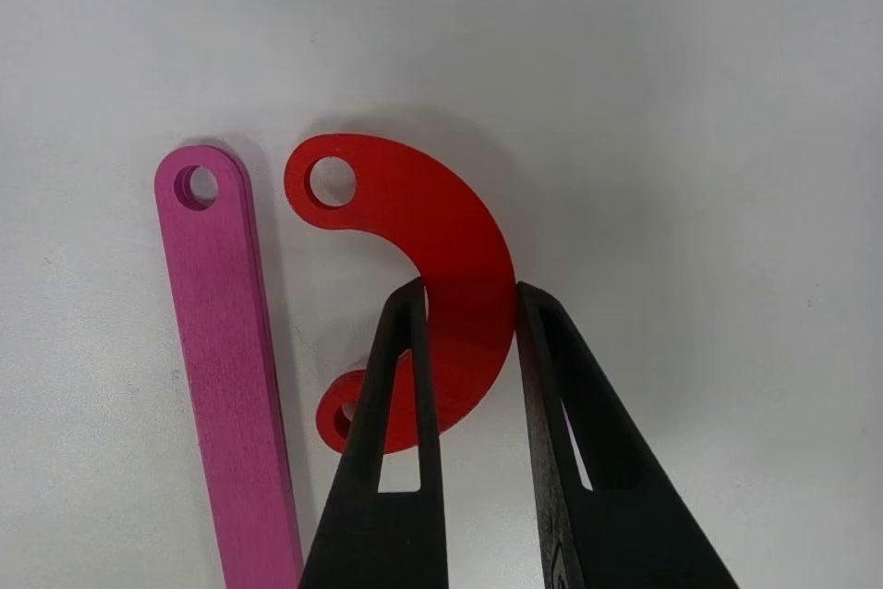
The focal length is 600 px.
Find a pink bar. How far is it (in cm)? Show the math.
Location: (223, 370)
Edge pixels: (192, 403), (278, 391)
Apparent size = √((278 - 192)² + (403 - 391)²) = 87 px
True size ≈ 2.0 cm
Depth = focal length × true size / apparent size = 600 × 2.0 / 87 = 13.8 cm
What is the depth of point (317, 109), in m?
0.125
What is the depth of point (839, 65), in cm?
12.1
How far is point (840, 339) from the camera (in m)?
0.134
